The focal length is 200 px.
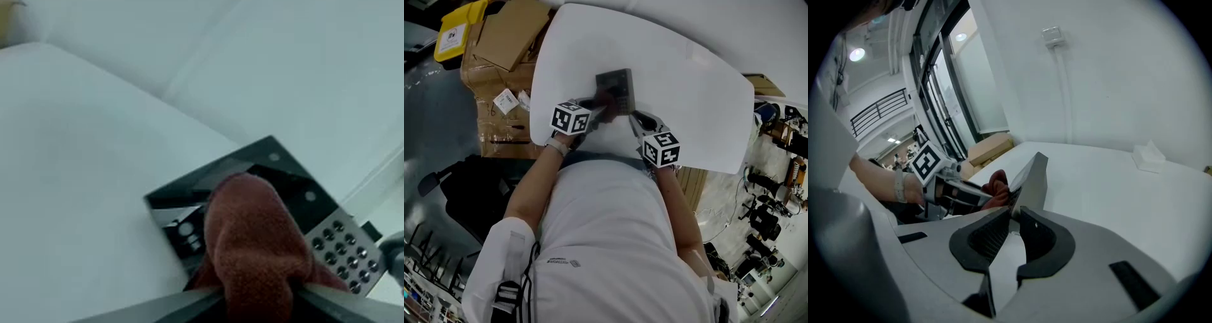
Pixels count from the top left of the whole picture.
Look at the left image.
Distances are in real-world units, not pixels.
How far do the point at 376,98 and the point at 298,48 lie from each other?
0.626m

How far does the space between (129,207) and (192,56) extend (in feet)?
1.171

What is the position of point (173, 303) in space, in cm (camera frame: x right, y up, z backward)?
(-1.5, -6.1, -7.6)

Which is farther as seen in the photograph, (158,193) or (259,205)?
(158,193)

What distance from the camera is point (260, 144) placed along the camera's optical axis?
16.9 cm

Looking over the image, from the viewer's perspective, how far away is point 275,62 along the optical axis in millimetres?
482

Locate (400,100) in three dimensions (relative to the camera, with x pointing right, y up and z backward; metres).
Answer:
(1.127, 0.420, -0.802)

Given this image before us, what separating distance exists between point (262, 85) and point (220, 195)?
49.0cm

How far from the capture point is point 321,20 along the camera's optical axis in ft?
1.383

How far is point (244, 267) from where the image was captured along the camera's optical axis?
8.4 centimetres

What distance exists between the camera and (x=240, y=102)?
0.535 meters

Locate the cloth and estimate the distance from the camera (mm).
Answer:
(252, 237), 93 mm

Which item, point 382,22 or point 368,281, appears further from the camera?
point 382,22

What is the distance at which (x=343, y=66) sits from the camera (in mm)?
544

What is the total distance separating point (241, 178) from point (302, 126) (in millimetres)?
695

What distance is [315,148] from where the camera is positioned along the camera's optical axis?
2.738 ft

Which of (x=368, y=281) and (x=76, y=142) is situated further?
(x=76, y=142)

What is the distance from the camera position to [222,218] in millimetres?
103
